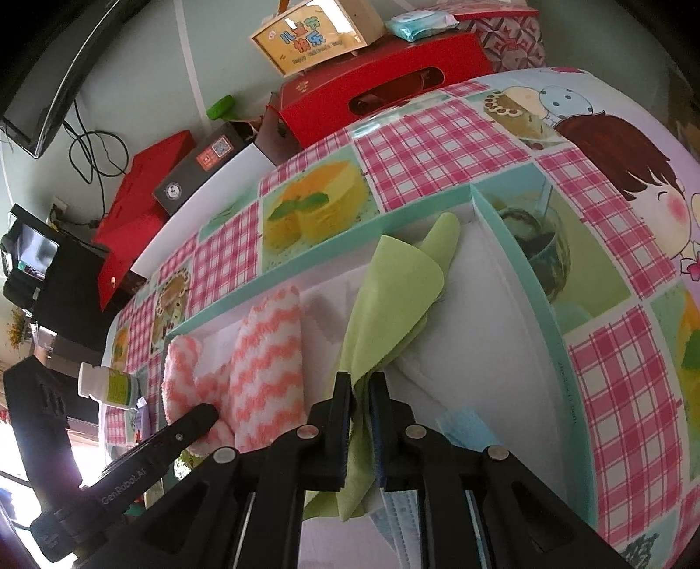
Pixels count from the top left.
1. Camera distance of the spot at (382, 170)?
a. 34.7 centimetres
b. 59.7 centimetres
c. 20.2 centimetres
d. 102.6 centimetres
c
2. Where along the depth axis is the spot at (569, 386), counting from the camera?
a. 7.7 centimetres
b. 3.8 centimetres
a
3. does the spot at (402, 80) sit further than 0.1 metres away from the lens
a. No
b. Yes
b
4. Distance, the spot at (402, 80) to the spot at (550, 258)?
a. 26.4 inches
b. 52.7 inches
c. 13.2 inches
c
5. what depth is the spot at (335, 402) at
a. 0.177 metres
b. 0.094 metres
b
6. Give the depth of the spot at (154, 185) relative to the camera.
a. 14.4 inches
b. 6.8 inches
a
